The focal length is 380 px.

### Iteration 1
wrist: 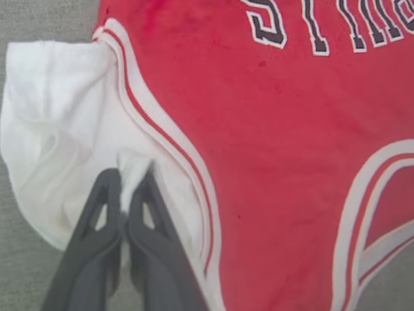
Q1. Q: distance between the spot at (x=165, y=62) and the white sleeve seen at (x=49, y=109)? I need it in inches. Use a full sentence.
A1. Going straight from the spot at (x=165, y=62) to the white sleeve seen at (x=49, y=109) covers 2.8 inches.

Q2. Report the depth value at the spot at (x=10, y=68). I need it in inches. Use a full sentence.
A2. From where the picture was taken, the spot at (x=10, y=68) is about 5.9 inches away.

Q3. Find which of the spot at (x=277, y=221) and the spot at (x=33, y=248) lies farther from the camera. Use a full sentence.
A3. Between the spot at (x=277, y=221) and the spot at (x=33, y=248), the object deeper in the scene is the spot at (x=277, y=221).

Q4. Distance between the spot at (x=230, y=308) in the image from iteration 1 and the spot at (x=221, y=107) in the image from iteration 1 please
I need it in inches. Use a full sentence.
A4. The distance of the spot at (x=230, y=308) in the image from iteration 1 from the spot at (x=221, y=107) in the image from iteration 1 is about 3.9 inches.

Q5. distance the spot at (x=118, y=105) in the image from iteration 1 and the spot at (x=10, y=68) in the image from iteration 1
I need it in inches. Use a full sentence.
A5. The distance of the spot at (x=118, y=105) in the image from iteration 1 from the spot at (x=10, y=68) in the image from iteration 1 is about 2.0 inches.


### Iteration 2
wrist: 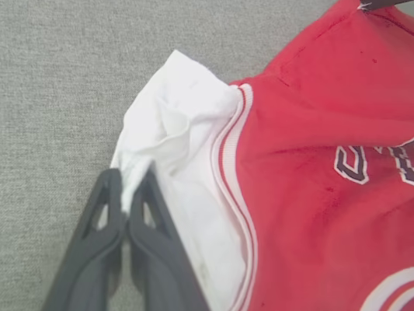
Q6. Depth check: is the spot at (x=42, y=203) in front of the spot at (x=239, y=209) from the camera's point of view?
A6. yes

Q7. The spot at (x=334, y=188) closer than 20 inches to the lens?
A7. yes

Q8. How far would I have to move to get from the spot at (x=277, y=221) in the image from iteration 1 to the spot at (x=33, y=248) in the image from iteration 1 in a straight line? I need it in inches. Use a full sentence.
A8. The distance separating the spot at (x=277, y=221) in the image from iteration 1 and the spot at (x=33, y=248) in the image from iteration 1 is roughly 4.8 inches.

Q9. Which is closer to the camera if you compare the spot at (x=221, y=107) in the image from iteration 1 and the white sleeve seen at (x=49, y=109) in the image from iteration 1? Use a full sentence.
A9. Comparing the spot at (x=221, y=107) in the image from iteration 1 and the white sleeve seen at (x=49, y=109) in the image from iteration 1, the smaller distance from the camera belongs to the white sleeve seen at (x=49, y=109) in the image from iteration 1.

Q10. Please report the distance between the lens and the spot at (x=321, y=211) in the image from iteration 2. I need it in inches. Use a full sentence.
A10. The estimated depth of the spot at (x=321, y=211) in the image from iteration 2 from the camera is 9.2 inches.

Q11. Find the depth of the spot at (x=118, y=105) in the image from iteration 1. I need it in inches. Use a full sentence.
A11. In camera coordinates, the spot at (x=118, y=105) in the image from iteration 1 has a depth of 6.8 inches.

